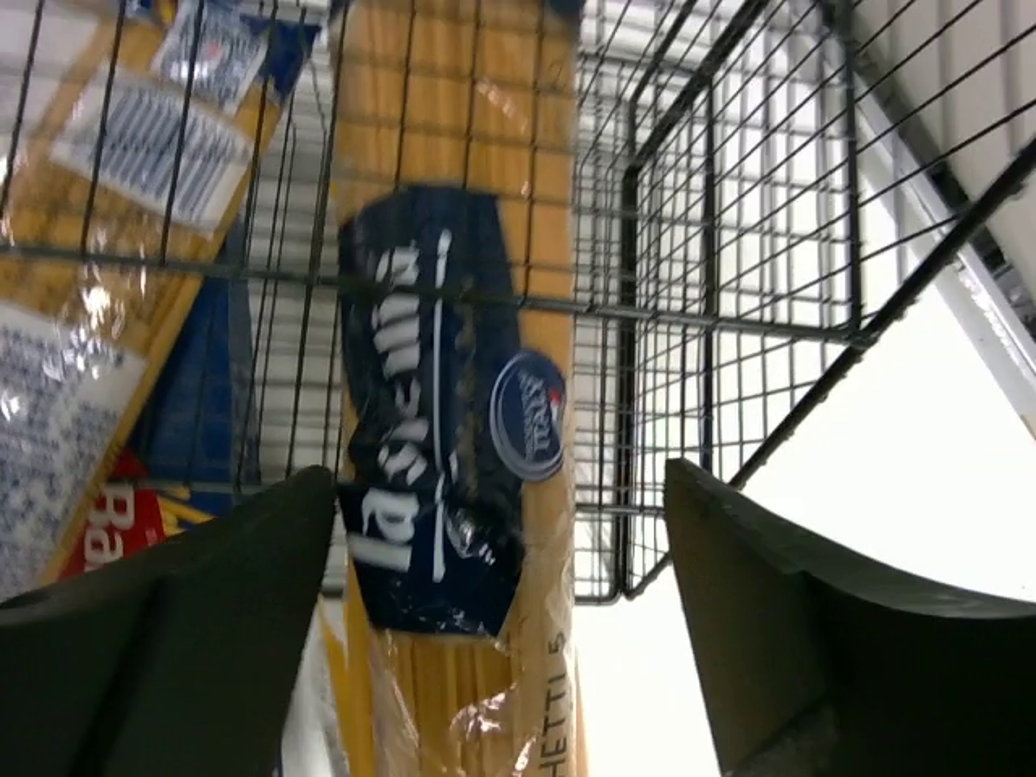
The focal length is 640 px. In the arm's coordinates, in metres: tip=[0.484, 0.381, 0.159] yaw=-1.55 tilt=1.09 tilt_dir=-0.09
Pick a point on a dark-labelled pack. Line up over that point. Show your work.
Dark-labelled pack: at (454, 488)
Going straight down, the gripper lands at: (498, 475)
Error right in the picture ≈ -0.011 m
Error up in the picture ≈ -0.003 m
Picture right, in the arm's axes = (cos(yaw), sin(yaw)) = (cos(-1.55), sin(-1.55)) = (0.021, -1.000)
Picture up, in the arm's axes = (-sin(yaw), cos(yaw)) = (1.000, 0.021)
Move = error right × picture right + error up × picture up = -0.011 × (0.021, -1.000) + (-0.003) × (1.000, 0.021) = (-0.003, 0.011) m
Goal = tip + move = (0.484, 0.381) + (-0.003, 0.011) = (0.481, 0.392) m
Length of the move = √((-0.003)² + 0.011²) = 0.011 m
Lined up to begin with (within 0.02 m)? 0.011 < 0.02, so yes
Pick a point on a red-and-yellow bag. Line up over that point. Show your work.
Red-and-yellow bag: at (122, 502)
Going straight down, the gripper lands at: (498, 475)
Error right in the picture ≈ -0.108 m
Error up in the picture ≈ -0.004 m
Picture right, in the arm's axes = (cos(yaw), sin(yaw)) = (cos(-1.55), sin(-1.55)) = (0.021, -1.000)
Picture up, in the arm's axes = (-sin(yaw), cos(yaw)) = (1.000, 0.021)
Move = error right × picture right + error up × picture up = -0.108 × (0.021, -1.000) + (-0.004) × (1.000, 0.021) = (-0.006, 0.108) m
Goal = tip + move = (0.484, 0.381) + (-0.006, 0.108) = (0.478, 0.489) m
Length of the move = √((-0.006)² + 0.108²) = 0.108 m
Lined up to begin with (within 0.02 m)? 0.108 ≥ 0.02, so no
